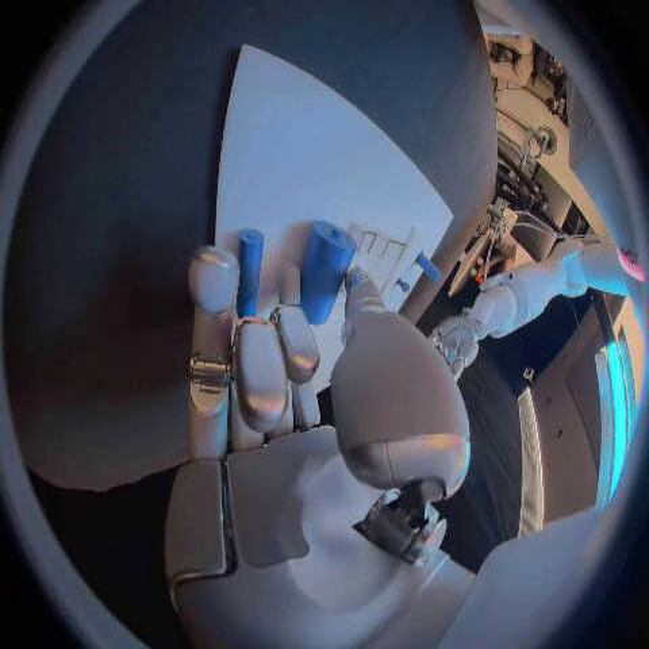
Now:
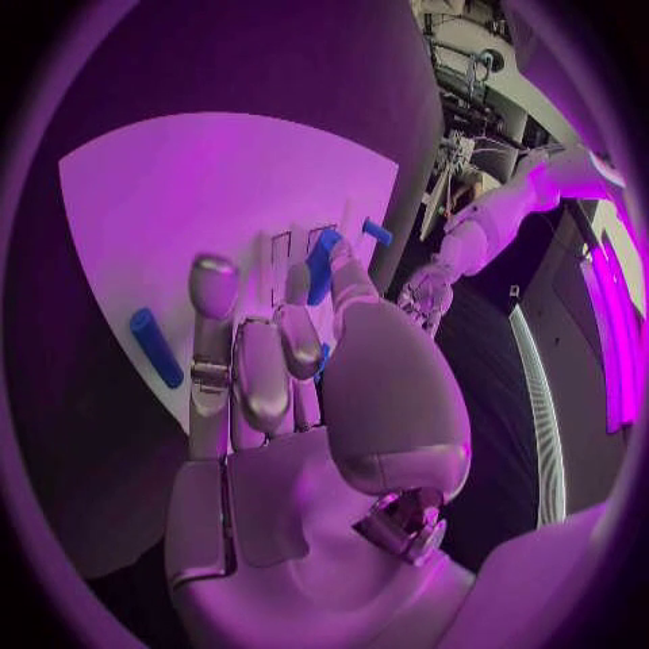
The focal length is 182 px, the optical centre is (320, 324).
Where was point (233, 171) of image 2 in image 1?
[351, 156]
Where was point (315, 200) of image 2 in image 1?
[393, 215]
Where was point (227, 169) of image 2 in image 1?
[348, 152]
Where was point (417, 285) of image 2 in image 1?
[446, 333]
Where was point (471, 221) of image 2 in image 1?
[504, 286]
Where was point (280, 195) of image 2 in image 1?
[373, 196]
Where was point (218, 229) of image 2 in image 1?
[326, 195]
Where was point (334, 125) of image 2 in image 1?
[420, 159]
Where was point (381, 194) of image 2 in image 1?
[435, 234]
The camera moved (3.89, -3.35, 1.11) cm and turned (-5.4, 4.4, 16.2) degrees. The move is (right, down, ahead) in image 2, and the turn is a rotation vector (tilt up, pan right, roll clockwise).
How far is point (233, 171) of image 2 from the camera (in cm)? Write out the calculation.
Match in image 1: (351, 156)
Lens distortion: too large to triangulate
Depth by eye: about 8.9 cm
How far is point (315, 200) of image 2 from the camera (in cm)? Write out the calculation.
Match in image 1: (393, 215)
Lens distortion: too large to triangulate
Depth by eye: about 15.9 cm
